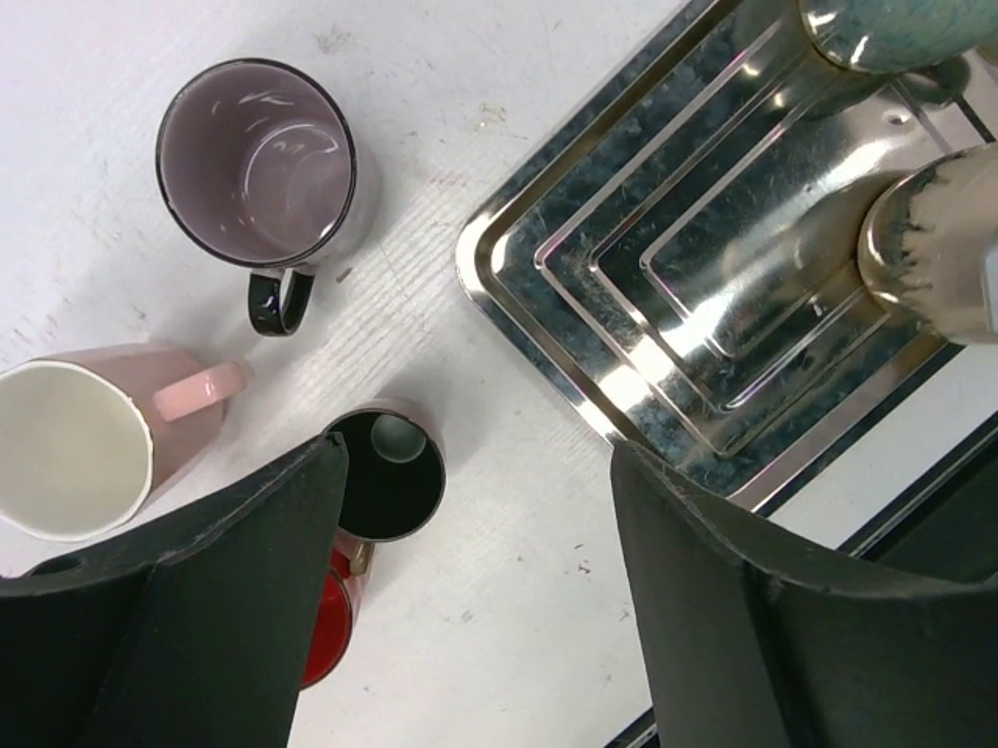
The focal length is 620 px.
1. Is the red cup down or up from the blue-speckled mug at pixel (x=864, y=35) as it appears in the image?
down
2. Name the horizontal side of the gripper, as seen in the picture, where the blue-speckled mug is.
right
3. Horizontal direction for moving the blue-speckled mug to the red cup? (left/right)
left
